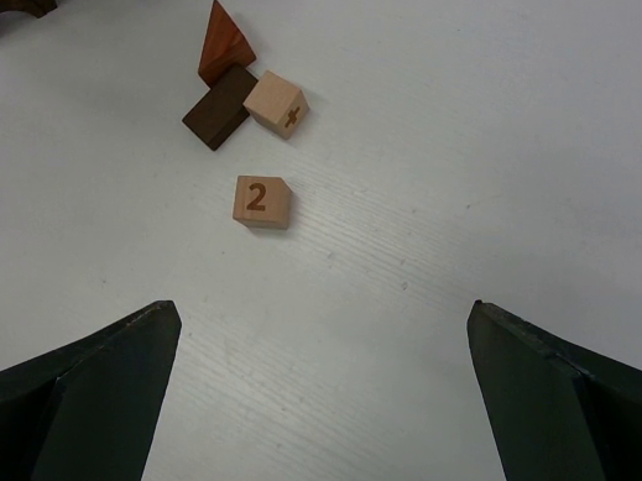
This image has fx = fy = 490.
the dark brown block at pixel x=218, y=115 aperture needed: 3.2 centimetres.
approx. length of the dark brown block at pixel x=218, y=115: 5.7 centimetres.
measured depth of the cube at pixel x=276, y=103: 32.4 centimetres.
